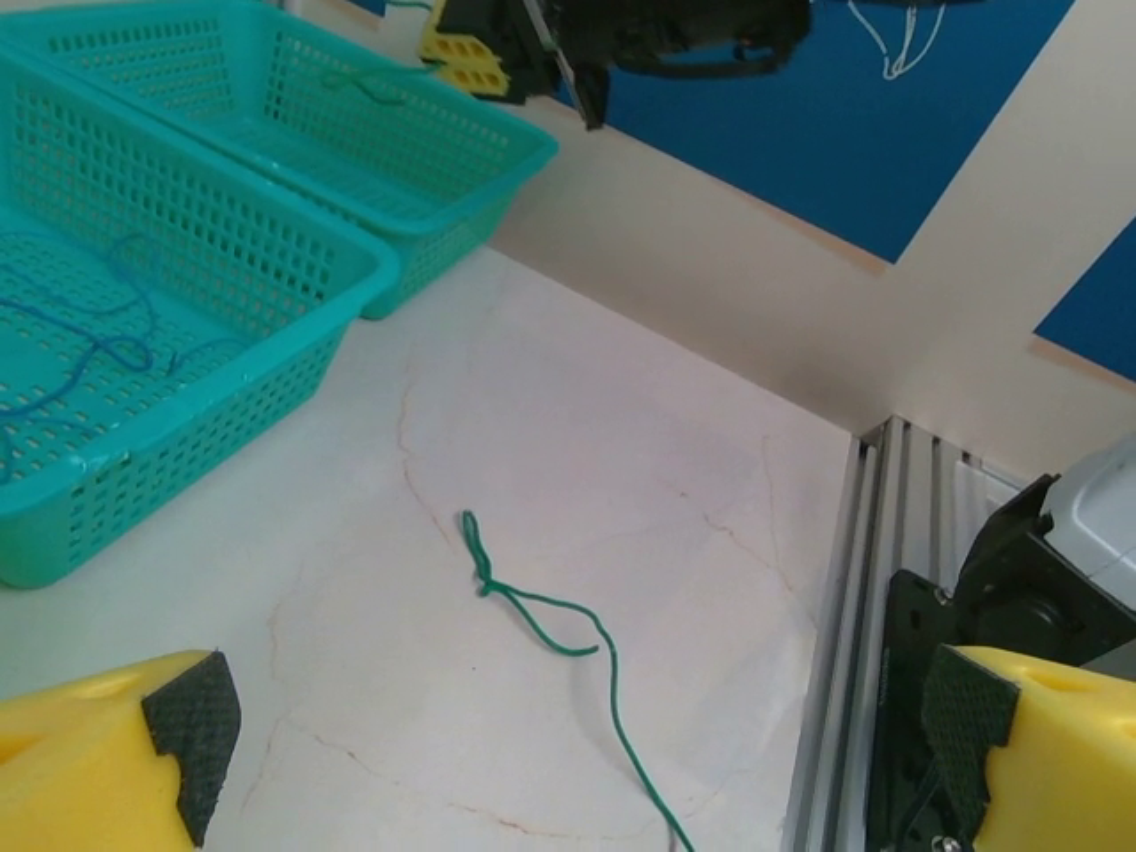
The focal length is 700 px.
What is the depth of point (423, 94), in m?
0.634
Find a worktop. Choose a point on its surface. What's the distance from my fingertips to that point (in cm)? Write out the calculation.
Where the fingertips would meet: pixel (580, 684), depth ≈ 9.4 cm
Worktop: pixel (710, 446), depth ≈ 53.7 cm
Forward = object depth − fingertip depth = 53.7 − 9.4 = 44.3 cm
Right of the fingertips ≈ 10.7 cm
Down from the fingertips ≈ -1.8 cm
Straight-line distance = √(forward² + right² + down²) = √(44.3² + 10.7² + (-1.8)²) = 45.6 cm
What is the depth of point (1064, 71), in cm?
48.1
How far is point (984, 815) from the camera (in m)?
0.083
